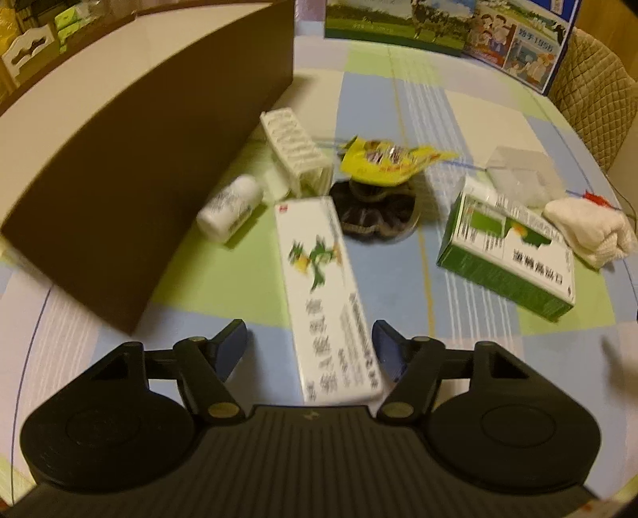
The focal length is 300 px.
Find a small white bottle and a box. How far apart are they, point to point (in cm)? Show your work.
Small white bottle: at (227, 211), depth ≈ 18.6 cm
Box: at (495, 243), depth ≈ 17.4 cm
Difference in the image plane ≈ 17.9 cm
Depth difference = 18.6 - 17.4 = 1.2 cm
Total distance = √(difference in the image plane² + depth difference²) = √(17.9² + 1.2²) = 17.9 cm
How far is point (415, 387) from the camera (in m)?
0.067
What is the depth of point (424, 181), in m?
0.245
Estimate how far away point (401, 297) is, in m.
0.186
